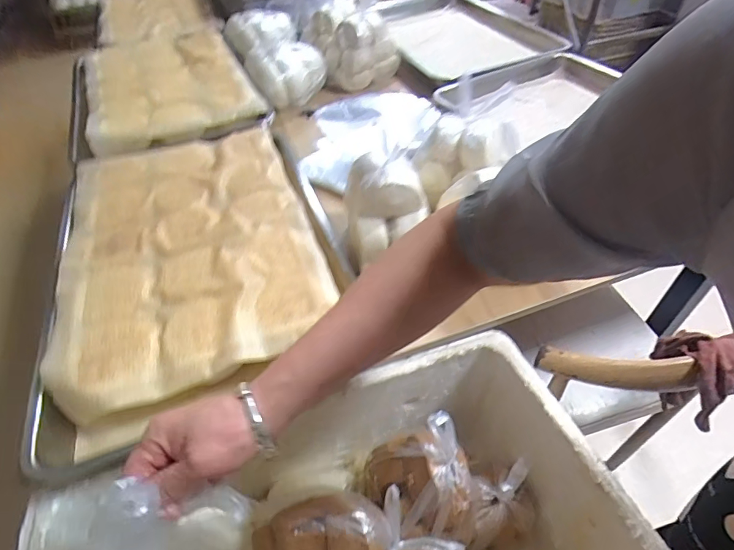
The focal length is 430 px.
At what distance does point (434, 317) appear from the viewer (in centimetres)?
37.2

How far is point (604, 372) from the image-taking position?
0.580 meters

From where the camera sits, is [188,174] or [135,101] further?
[135,101]

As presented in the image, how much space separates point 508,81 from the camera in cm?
98.3

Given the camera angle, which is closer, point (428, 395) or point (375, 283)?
point (375, 283)

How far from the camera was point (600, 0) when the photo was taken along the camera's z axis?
80.60 inches

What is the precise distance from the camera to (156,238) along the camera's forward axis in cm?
64.1

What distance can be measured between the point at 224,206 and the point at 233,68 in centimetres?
48.5

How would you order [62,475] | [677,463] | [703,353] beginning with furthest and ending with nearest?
[677,463] > [703,353] > [62,475]

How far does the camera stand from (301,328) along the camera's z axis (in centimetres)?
51.2

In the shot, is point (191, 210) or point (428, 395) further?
point (191, 210)

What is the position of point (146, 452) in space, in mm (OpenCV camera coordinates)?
(-146, 118, 288)

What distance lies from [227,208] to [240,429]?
0.458 metres

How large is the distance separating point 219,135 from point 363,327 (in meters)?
0.675

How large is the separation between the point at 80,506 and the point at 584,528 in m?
0.558

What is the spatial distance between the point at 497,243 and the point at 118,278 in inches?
20.10

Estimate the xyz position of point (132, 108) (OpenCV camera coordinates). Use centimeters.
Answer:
(-49.8, -35.4, 92.5)

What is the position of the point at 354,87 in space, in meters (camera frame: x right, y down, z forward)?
(-0.032, -0.463, 1.068)

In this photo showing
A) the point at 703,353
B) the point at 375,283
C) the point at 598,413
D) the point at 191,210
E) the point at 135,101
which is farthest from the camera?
the point at 135,101

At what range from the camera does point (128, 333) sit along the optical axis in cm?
52.0

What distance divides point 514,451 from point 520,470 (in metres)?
0.086

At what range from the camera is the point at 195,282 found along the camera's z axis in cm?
57.8

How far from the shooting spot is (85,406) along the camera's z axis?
47.2cm
